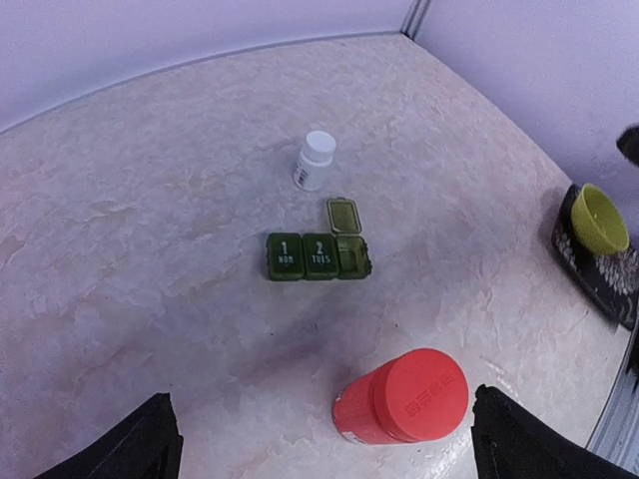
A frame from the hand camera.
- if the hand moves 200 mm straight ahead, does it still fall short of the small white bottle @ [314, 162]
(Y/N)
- Y.
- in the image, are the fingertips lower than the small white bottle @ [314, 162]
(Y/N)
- Y.
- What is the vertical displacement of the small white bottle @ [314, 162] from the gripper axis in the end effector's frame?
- I'd say 9 mm up.
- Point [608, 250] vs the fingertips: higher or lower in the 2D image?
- In the 2D image, point [608, 250] appears higher than the fingertips.
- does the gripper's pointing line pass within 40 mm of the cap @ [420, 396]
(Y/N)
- N.
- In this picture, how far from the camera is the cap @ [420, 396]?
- The camera is 165 mm from the cap @ [420, 396].
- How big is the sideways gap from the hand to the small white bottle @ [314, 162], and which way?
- For the small white bottle @ [314, 162]: 6 mm to the left.
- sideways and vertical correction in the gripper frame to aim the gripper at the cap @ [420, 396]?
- Aligning the claw with the cap @ [420, 396] in the end effector's frame takes 51 mm to the right and 58 mm down.
